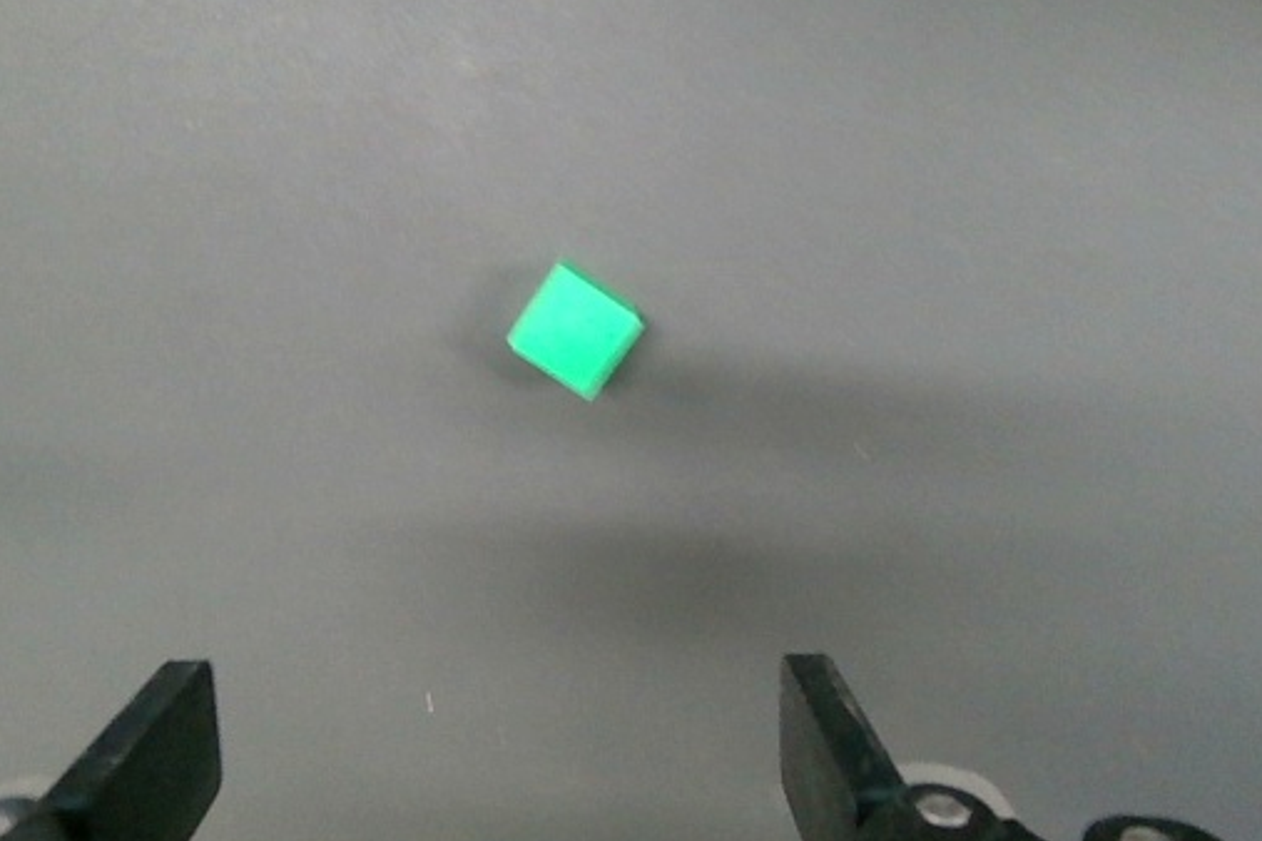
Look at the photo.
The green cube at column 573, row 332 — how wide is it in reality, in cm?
It's about 3.9 cm across.
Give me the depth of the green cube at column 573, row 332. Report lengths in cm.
Its depth is about 35.4 cm.
